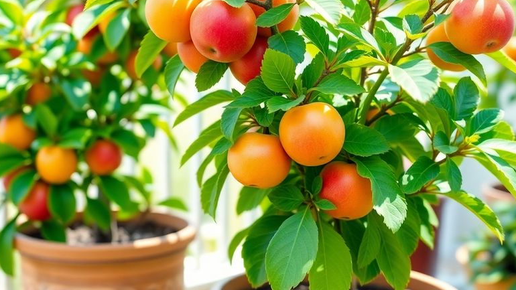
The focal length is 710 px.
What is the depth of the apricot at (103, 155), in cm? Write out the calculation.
Edge pixels: (84, 156), (122, 156)
Real size ~ 6.8 cm
Apparent size = 122 - 84 = 38 px
Depth = focal length * real size / apparent size = 710 * 6.8 / 38 = 127.1 cm
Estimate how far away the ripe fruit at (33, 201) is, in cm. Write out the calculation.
Edge pixels: (39, 181), (39, 221)
Real size ~ 7.2 cm
Apparent size = 221 - 181 = 40 px
Depth = focal length * real size / apparent size = 710 * 7.2 / 40 = 127.8 cm
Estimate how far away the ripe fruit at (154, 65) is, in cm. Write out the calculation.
Edge pixels: (124, 65), (161, 65)
Real size ~ 6.8 cm
Apparent size = 161 - 124 = 37 px
Depth = focal length * real size / apparent size = 710 * 6.8 / 37 = 130.5 cm
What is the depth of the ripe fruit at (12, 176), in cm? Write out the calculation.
Edge pixels: (28, 165), (4, 190)
Real size ~ 6.1 cm
Apparent size = sqrt((28 - 4)**2 + (190 - 165)**2) = 35 px
Depth = focal length * real size / apparent size = 710 * 6.1 / 35 = 123.7 cm
